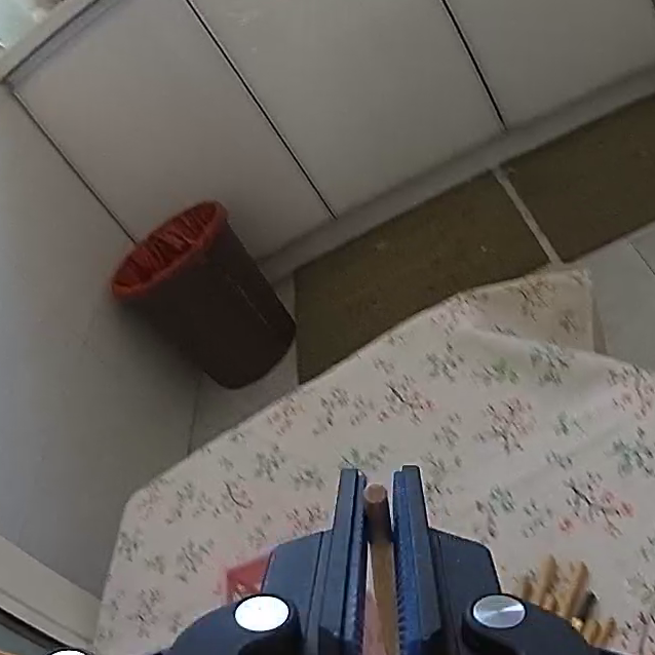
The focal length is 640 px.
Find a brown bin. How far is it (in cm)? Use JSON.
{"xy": [194, 280], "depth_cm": 104.3}
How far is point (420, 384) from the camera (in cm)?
59.1
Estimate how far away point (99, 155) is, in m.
1.145
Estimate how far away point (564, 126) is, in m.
1.247
